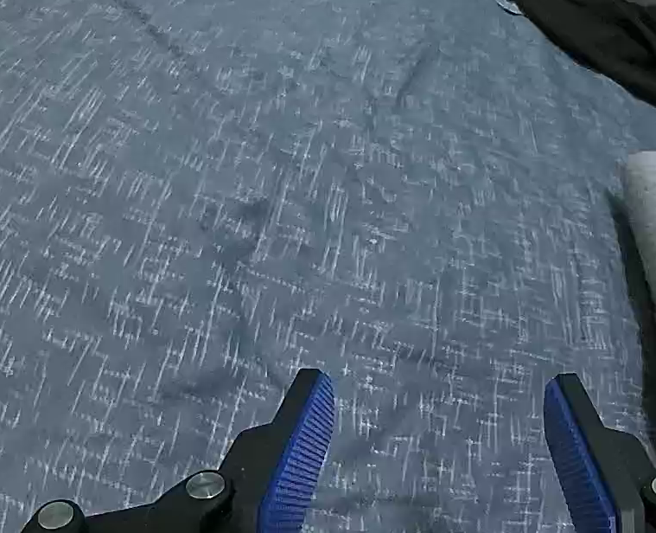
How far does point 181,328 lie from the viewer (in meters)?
0.20

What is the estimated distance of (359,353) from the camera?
0.23 m

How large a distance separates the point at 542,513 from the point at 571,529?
18 mm

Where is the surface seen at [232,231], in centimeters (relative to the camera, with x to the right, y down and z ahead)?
(-4.3, -1.5, 23.5)

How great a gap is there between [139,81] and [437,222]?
181 millimetres

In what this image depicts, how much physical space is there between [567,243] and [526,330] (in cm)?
8.3

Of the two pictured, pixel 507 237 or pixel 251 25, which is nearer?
pixel 507 237

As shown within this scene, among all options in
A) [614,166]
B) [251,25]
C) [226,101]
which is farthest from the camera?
[614,166]

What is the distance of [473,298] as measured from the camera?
259 millimetres

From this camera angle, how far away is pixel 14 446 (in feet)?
0.51

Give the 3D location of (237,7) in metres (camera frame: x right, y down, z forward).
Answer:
(-0.070, -0.176, 0.334)

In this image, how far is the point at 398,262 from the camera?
0.26 metres

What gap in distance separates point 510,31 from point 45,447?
20.94 inches

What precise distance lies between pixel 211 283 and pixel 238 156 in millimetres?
74

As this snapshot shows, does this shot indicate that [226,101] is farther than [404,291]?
Yes

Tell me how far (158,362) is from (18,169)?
11.0cm

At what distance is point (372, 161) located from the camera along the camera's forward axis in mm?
290

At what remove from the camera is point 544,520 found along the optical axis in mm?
205

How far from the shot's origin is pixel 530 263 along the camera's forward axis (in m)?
0.29

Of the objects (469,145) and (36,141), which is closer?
(36,141)

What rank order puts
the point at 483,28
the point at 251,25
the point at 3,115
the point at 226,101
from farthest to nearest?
the point at 483,28
the point at 251,25
the point at 226,101
the point at 3,115

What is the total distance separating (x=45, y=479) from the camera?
0.15 meters

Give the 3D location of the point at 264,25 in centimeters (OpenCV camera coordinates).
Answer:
(-4.8, -16.0, 33.1)
